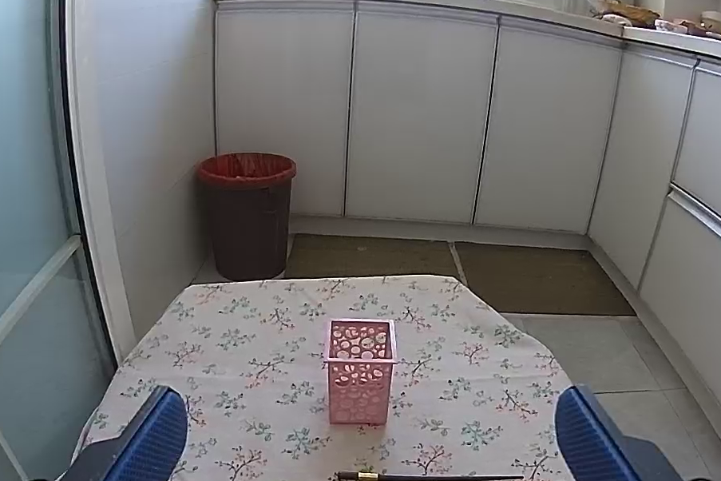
1. In this wrist photo, which way must the red-lined bin at (246, 215) be shifted sideways to sit at the horizontal centre?
Right.
2. With the pink perforated holder at (361, 371) as the goal, is the required motion of the red-lined bin at (246, 215) to the left or to the right in the image?
Right.
3. Is the pink perforated holder at (361, 371) wider than 10cm in width?
No.
4. For the red-lined bin at (246, 215) to reach the pink perforated holder at (361, 371), which vertical direction in the image does it need to move?
Down.
5. Which way does the red-lined bin at (246, 215) need to move relative to the camera to reach the pink perforated holder at (361, 371), farther or closer?
Closer.
